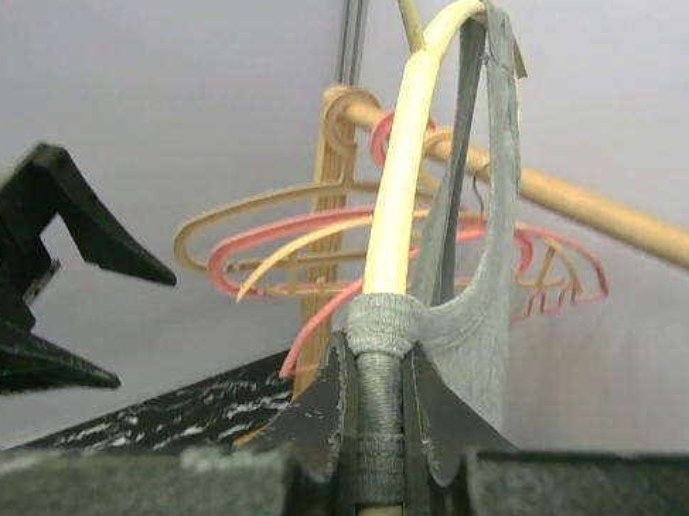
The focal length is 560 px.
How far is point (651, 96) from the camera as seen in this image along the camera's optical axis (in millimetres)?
625

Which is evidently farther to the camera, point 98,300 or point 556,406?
point 98,300

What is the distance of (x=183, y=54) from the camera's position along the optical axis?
856 millimetres

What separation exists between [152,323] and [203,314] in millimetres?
97

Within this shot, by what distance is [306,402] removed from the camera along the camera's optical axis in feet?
0.317

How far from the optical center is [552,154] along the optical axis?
0.743m

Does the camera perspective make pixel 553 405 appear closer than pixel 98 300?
Yes

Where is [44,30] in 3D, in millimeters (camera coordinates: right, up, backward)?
(-380, 290, -744)

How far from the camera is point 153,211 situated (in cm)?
93.0

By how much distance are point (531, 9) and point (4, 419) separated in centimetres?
99.1

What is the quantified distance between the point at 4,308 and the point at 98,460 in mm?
400

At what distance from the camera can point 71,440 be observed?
2.938ft

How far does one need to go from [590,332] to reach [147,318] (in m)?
0.737

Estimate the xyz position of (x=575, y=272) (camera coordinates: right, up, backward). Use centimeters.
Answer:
(31.6, -1.9, -73.4)

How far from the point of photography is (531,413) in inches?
34.08

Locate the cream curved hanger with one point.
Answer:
[408,143]

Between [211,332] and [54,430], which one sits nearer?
[54,430]

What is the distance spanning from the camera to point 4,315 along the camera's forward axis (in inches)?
14.87
